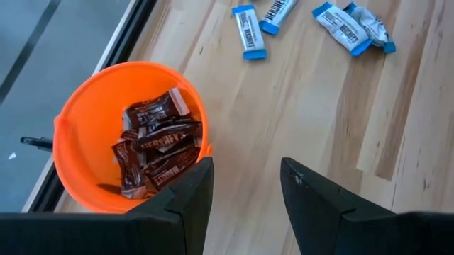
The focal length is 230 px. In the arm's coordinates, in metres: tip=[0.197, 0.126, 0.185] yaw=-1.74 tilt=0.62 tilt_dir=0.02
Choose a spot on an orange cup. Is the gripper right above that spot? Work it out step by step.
Orange cup: pixel (131, 82)
Spot straight below the gripper: (257, 182)
Offset right in the image ~ -0.130 m
Offset up in the image ~ 0.103 m
Image right, in the arm's axes = (cos(yaw), sin(yaw)) = (cos(-1.74), sin(-1.74)) = (-0.168, -0.986)
Image up, in the arm's axes = (-sin(yaw), cos(yaw)) = (0.986, -0.168)
Move = offset right * image right + offset up * image up = -0.130 * (-0.168, -0.986) + 0.103 * (0.986, -0.168) = (0.123, 0.111) m
Goal = tip + move = (0.197, 0.126) + (0.123, 0.111) = (0.320, 0.237) m
Distance to move = sqrt(0.123**2 + 0.111**2) = 0.166 m
Lined up (within 0.02 m)? 0.166 >= 0.02, so no
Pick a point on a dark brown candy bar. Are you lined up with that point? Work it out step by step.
Dark brown candy bar: pixel (135, 190)
Spot straight below the gripper: (257, 182)
Offset right in the image ~ -0.129 m
Offset up in the image ~ -0.010 m
Image right, in the arm's axes = (cos(yaw), sin(yaw)) = (cos(-1.74), sin(-1.74)) = (-0.168, -0.986)
Image up, in the arm's axes = (-sin(yaw), cos(yaw)) = (0.986, -0.168)
Move = offset right * image right + offset up * image up = -0.129 * (-0.168, -0.986) + (-0.010) * (0.986, -0.168) = (0.012, 0.129) m
Goal = tip + move = (0.197, 0.126) + (0.012, 0.129) = (0.209, 0.255) m
Distance to move = sqrt(0.012**2 + 0.129**2) = 0.130 m
Lined up (within 0.02 m)? 0.130 >= 0.02, so no
